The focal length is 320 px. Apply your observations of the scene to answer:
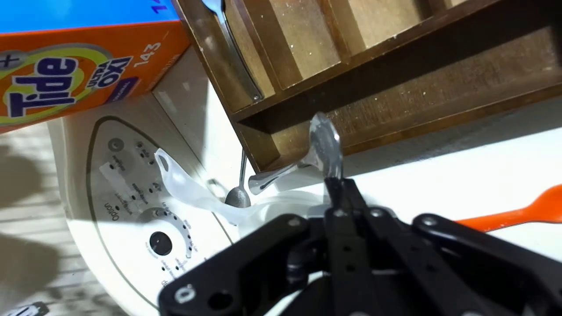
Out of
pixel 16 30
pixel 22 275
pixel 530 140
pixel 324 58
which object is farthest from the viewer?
pixel 22 275

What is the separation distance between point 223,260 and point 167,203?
14.57 inches

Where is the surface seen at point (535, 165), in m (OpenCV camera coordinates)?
(0.204, 0.004, 0.261)

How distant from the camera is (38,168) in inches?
24.55

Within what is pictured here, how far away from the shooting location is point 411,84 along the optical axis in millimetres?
279

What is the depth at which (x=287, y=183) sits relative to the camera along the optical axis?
403mm

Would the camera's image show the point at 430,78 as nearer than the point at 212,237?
Yes

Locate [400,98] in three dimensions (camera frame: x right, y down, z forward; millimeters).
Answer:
(105, -56, 288)

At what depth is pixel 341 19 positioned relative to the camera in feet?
0.840

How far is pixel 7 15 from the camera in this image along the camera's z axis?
21.4 centimetres

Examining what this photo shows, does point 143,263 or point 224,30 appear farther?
point 143,263

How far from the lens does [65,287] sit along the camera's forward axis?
597 mm

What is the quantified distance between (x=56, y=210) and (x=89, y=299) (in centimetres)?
18.2

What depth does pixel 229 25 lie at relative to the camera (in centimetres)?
34.8

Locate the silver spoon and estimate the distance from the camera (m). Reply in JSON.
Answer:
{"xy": [325, 143], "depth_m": 0.183}

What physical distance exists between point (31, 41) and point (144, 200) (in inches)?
9.63

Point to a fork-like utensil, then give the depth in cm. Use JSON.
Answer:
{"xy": [235, 48], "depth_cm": 34.8}

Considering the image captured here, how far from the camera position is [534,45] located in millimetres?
228

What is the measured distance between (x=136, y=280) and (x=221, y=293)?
38.3 cm
